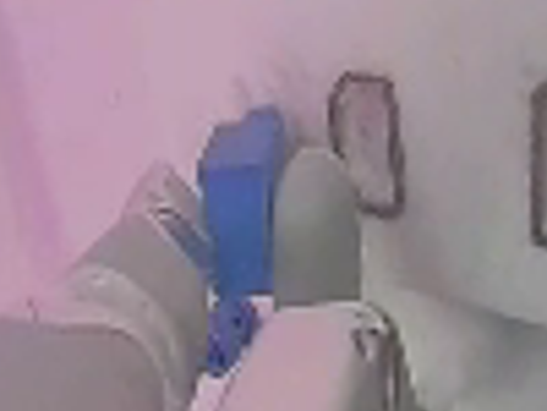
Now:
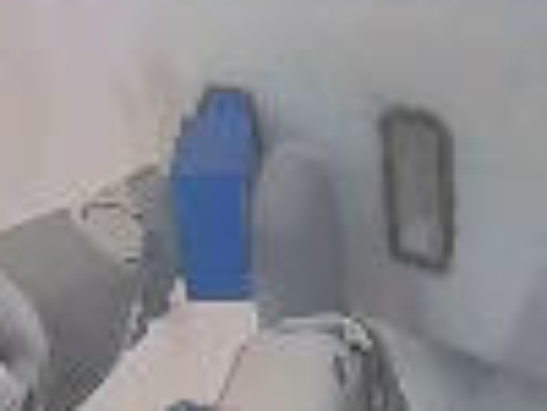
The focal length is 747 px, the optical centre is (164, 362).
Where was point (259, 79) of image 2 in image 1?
[400, 61]
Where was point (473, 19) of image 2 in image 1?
out of view
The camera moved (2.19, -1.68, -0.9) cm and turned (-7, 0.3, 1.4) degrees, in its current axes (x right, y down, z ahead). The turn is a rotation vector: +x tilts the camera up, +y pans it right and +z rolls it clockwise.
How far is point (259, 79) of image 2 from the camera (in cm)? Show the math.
Same point in image 1: (400, 61)
Lens distortion: too large to triangulate
Estimated depth ≈ 12.2 cm
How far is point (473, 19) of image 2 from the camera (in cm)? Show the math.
Same point in image 1: out of view, so can't triangulate
Estimated depth ≈ 9.0 cm
